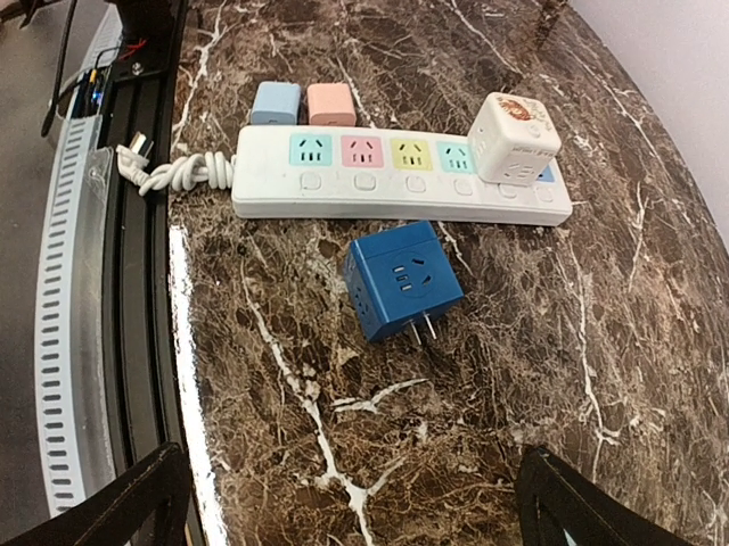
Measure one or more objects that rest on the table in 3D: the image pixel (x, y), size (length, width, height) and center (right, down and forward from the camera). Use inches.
light blue block: [276, 102], [1.7, 1.6, 1.0], [-3.2, -6.0, 13.2] in
pink block: [329, 104], [1.7, 1.6, 1.1], [-1.3, -6.1, 13.6] in

